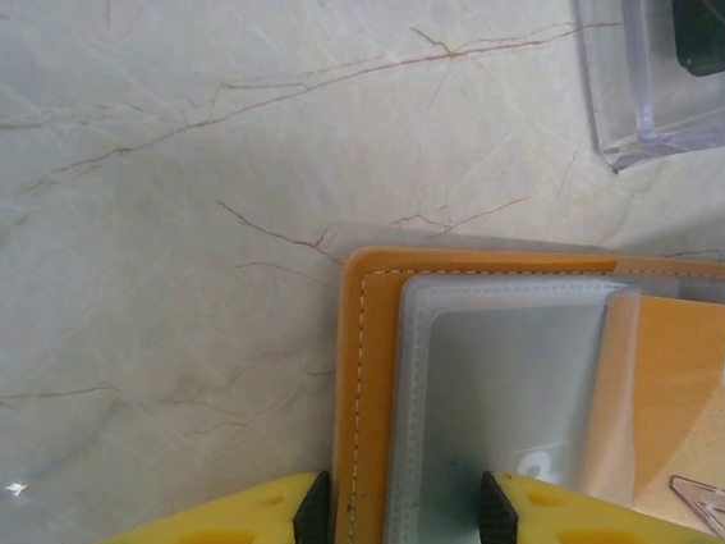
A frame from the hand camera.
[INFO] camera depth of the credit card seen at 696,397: 97 mm.
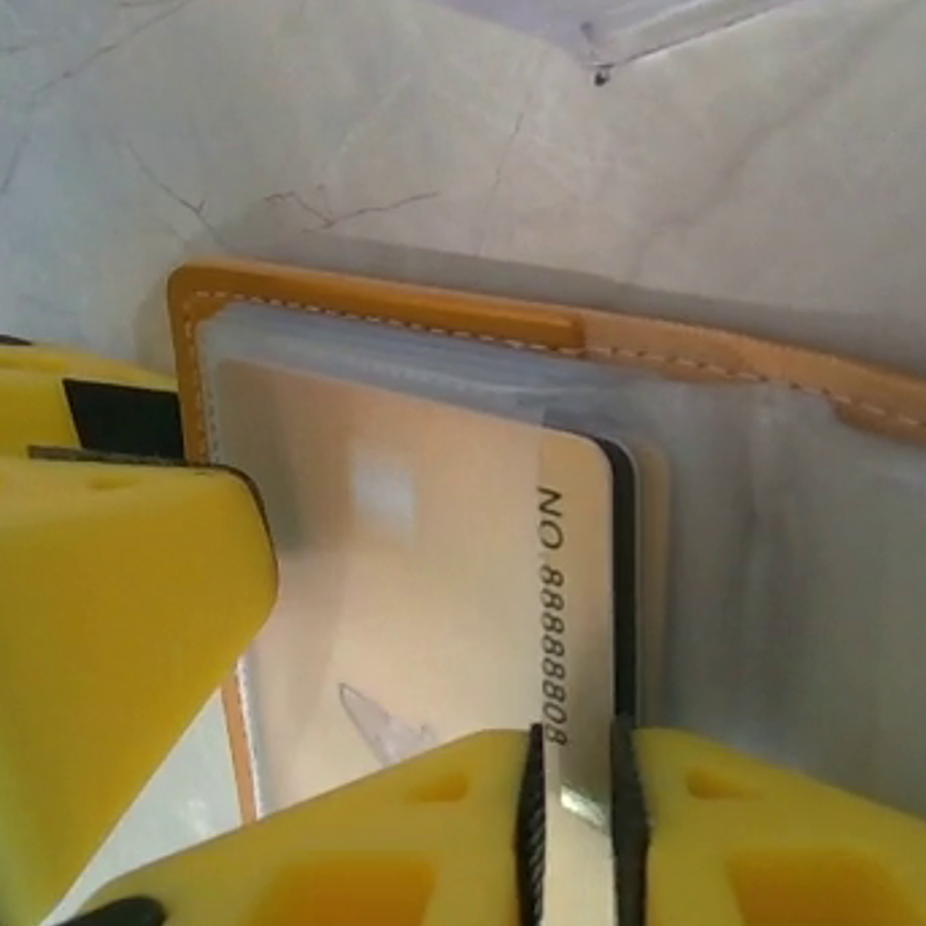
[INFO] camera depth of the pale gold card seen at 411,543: 106 mm.
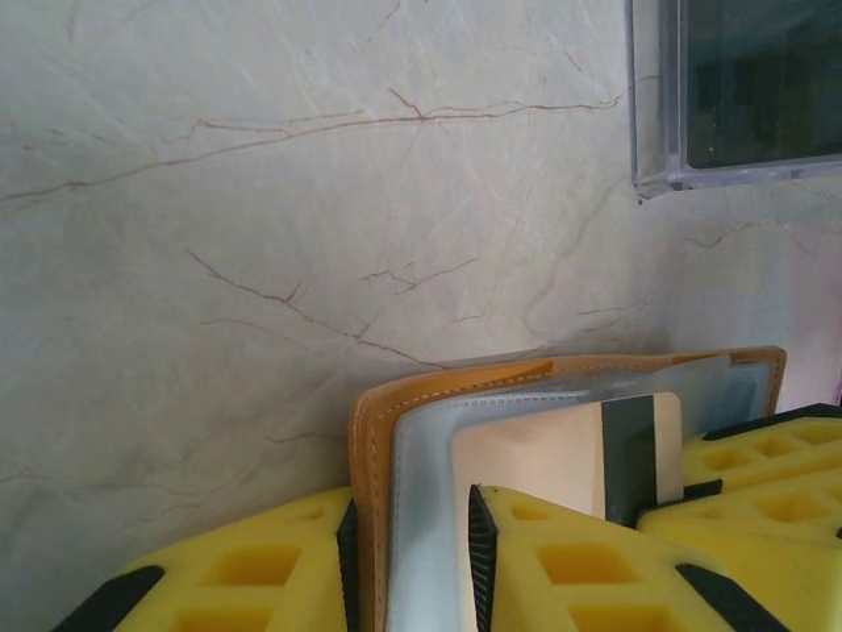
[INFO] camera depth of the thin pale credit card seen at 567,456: 113 mm.
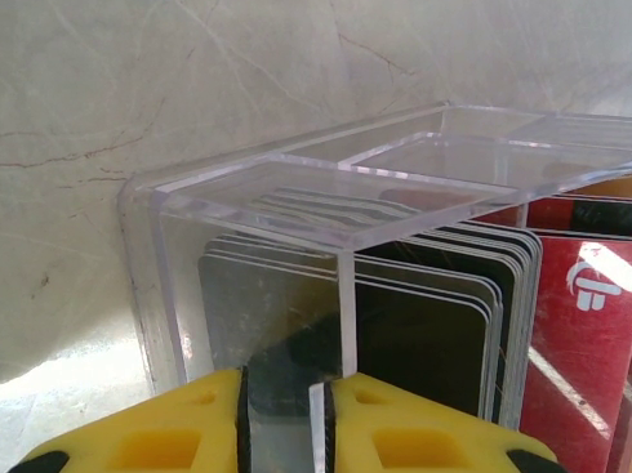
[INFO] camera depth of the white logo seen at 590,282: 94 mm.
